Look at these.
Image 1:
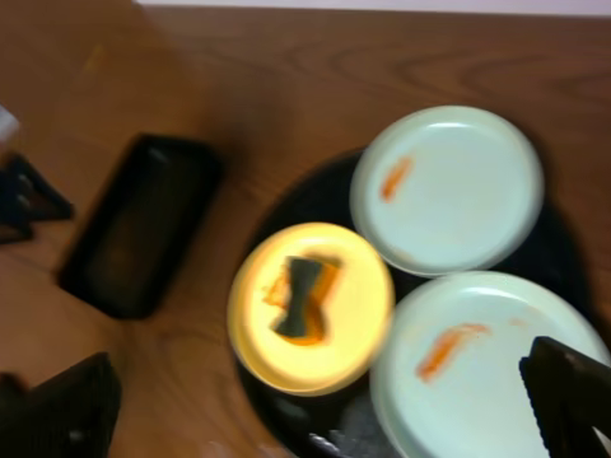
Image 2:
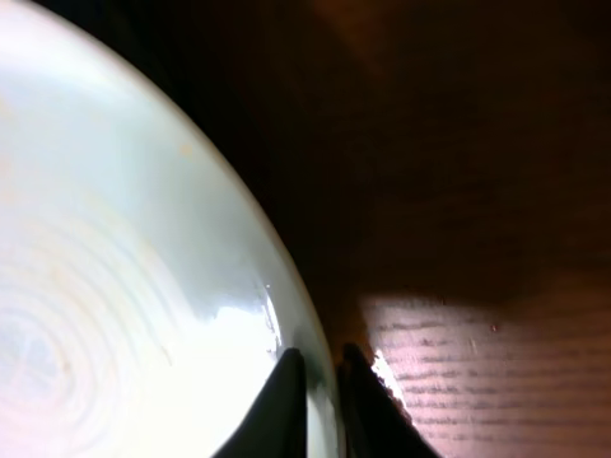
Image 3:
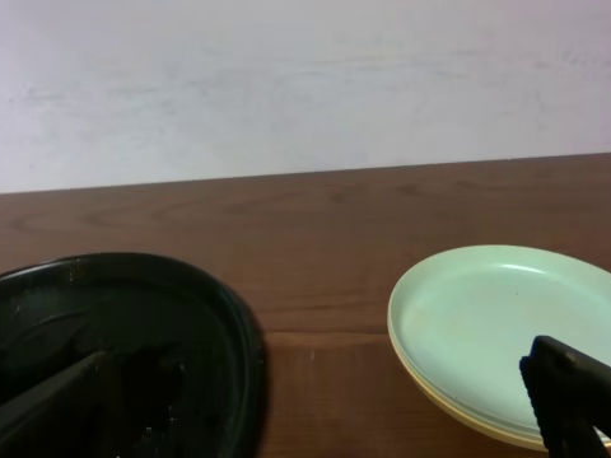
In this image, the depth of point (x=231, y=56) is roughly 53.9 cm.
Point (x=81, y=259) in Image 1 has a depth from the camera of 63.4 cm.
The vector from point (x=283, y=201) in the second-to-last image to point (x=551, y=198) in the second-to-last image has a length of 6.2 cm.
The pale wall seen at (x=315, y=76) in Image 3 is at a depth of 54.8 cm.
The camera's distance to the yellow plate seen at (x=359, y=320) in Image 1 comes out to 43.0 cm.
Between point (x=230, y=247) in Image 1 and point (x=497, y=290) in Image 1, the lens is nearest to point (x=497, y=290) in Image 1.
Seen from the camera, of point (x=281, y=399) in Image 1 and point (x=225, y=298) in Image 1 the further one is point (x=225, y=298) in Image 1.
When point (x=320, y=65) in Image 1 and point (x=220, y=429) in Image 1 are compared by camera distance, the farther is point (x=320, y=65) in Image 1.
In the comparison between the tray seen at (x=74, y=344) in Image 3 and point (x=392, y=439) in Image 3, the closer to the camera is point (x=392, y=439) in Image 3.
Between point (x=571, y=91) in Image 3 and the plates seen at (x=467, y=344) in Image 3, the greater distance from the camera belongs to point (x=571, y=91) in Image 3.
